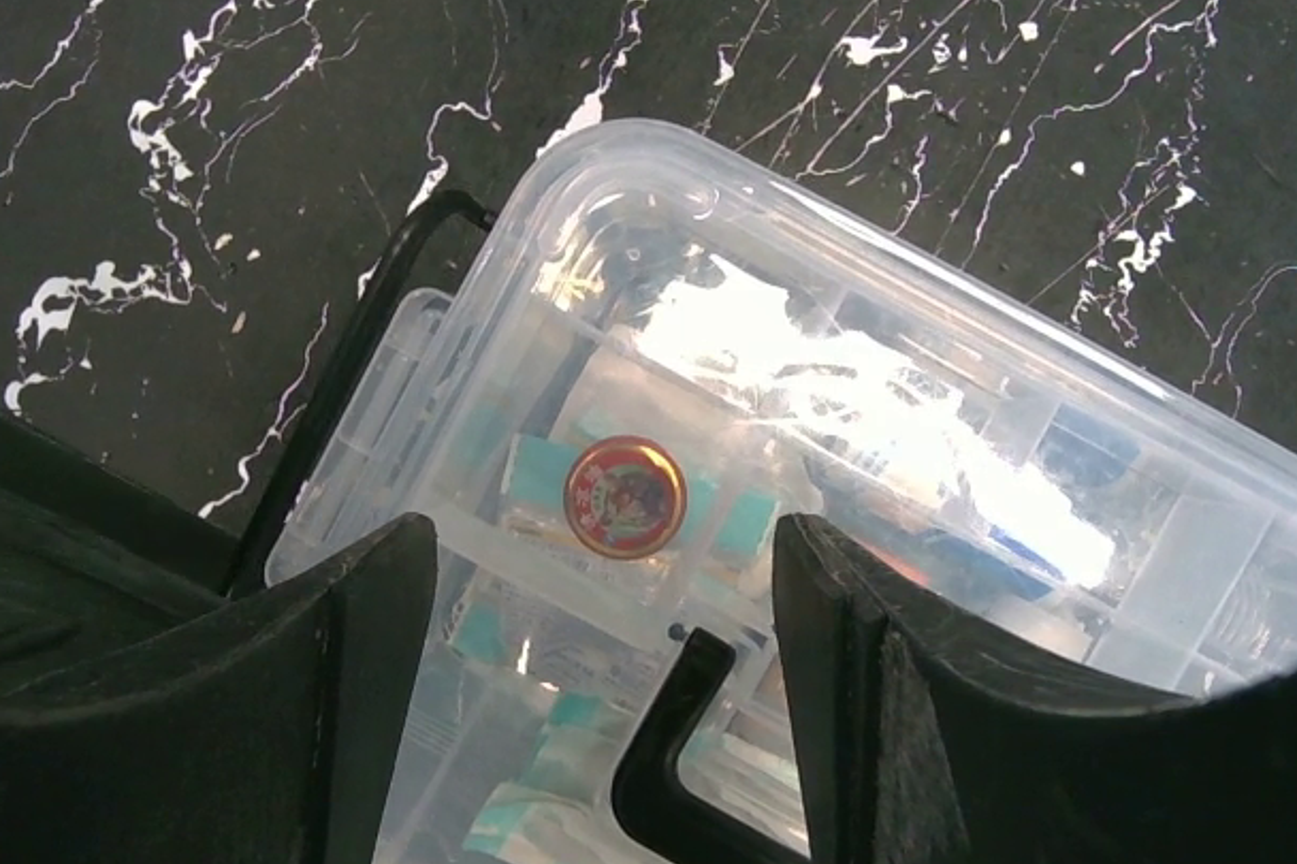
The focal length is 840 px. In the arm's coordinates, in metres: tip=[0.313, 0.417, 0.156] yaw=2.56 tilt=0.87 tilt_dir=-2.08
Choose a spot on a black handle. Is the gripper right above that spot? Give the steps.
Black handle: pixel (658, 811)
Going straight down, the gripper lands at: (646, 478)
Offset right in the picture ≈ 0.009 m
Offset up in the picture ≈ -0.052 m
Picture right, in the arm's axes = (cos(yaw), sin(yaw)) = (cos(2.56), sin(2.56)) = (-0.836, 0.549)
Picture up, in the arm's axes = (-sin(yaw), cos(yaw)) = (-0.549, -0.836)
Move = offset right * picture right + offset up * picture up = 0.009 * (-0.836, 0.549) + (-0.052) * (-0.549, -0.836) = (0.021, 0.048) m
New position = tip + move = (0.313, 0.417) + (0.021, 0.048) = (0.334, 0.465) m
Distance to move = sqrt(0.021^2 + 0.048^2) = 0.052 m
Lined up (within 0.02 m)? 0.052 >= 0.02, so no
